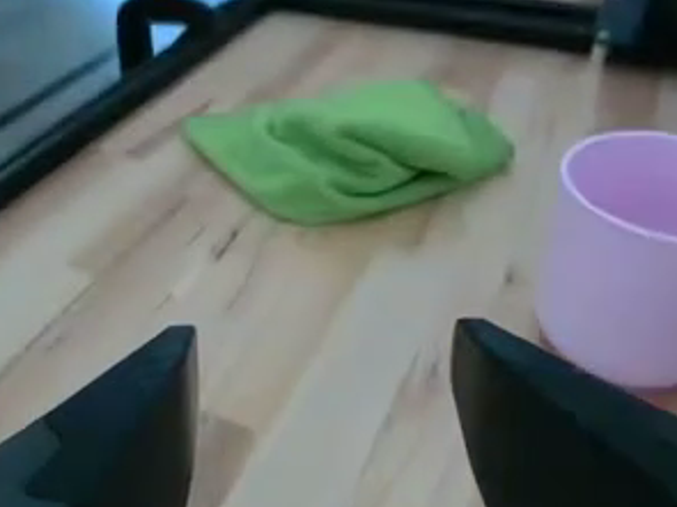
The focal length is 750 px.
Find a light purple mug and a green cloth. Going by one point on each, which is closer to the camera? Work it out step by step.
Light purple mug: pixel (675, 209), depth ~ 34.4 cm
Green cloth: pixel (345, 157), depth ~ 43.6 cm
Comparison: 34.4 < 43.6
Closer: light purple mug
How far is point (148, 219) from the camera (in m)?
0.456
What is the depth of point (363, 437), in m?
0.318
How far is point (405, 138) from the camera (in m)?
0.437
